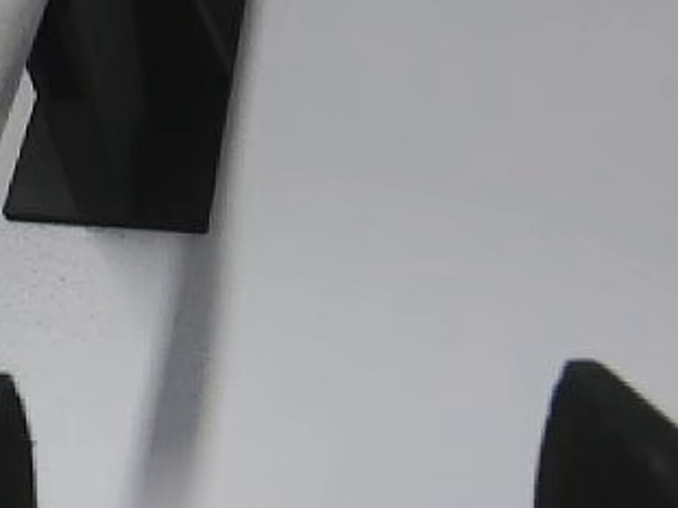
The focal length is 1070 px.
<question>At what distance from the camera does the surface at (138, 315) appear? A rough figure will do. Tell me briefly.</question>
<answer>381 millimeters.</answer>
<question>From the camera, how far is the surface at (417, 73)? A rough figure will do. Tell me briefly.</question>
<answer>Looks like 441 millimeters.</answer>
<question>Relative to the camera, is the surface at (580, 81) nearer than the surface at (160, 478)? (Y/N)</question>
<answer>N</answer>
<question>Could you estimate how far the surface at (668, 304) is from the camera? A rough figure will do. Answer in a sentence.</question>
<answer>The surface at (668, 304) sits about 386 millimeters away.</answer>
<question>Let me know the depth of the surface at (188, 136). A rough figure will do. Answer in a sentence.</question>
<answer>The camera is 419 millimeters from the surface at (188, 136).</answer>
